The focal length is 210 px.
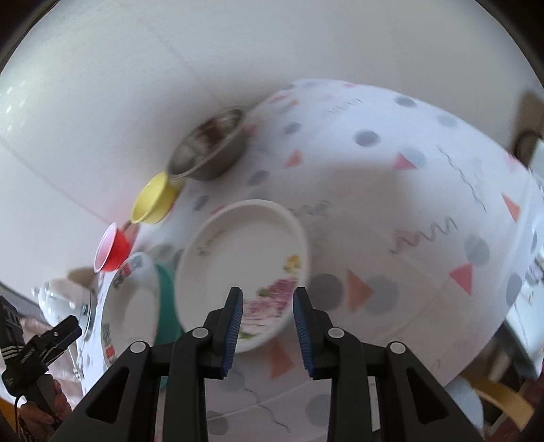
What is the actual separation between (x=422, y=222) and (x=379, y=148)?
0.339ft

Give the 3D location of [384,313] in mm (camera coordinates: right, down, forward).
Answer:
(87, 58, 131)

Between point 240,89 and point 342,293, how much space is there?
0.51 meters

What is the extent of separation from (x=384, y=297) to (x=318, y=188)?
0.13m

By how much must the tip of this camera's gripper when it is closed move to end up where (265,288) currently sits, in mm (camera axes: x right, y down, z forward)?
(-4, 13, 62)

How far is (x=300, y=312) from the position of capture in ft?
0.29

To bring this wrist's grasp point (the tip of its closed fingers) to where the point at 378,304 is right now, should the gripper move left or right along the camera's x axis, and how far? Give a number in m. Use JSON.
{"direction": "right", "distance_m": 0.083}

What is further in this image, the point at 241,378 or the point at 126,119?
the point at 126,119

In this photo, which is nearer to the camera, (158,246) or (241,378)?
(241,378)

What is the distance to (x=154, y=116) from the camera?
0.36m

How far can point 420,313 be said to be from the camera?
0.378 ft

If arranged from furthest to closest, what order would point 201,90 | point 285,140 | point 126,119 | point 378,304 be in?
point 201,90, point 126,119, point 285,140, point 378,304

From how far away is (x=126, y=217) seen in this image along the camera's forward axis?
0.45 m

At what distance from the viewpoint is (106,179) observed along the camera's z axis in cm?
36.8

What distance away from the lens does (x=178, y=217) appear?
336 mm

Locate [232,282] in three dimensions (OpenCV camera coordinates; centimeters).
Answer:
(-3.9, 5.1, 21.7)

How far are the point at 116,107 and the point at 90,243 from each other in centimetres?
35.7

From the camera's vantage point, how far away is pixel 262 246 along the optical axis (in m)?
0.22

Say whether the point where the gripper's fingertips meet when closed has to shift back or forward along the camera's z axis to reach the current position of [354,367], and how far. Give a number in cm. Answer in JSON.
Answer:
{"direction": "back", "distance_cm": 7.3}

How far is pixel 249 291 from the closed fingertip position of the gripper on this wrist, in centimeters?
7.4

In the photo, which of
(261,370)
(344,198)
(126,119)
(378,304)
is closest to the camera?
(378,304)

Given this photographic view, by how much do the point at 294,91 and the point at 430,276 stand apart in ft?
1.35

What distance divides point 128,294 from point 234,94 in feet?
1.63

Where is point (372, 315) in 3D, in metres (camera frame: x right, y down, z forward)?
(0.078, 0.060, 0.135)

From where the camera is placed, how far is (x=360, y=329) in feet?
0.44

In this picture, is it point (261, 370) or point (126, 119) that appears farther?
point (126, 119)

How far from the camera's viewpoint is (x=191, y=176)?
31.4 cm
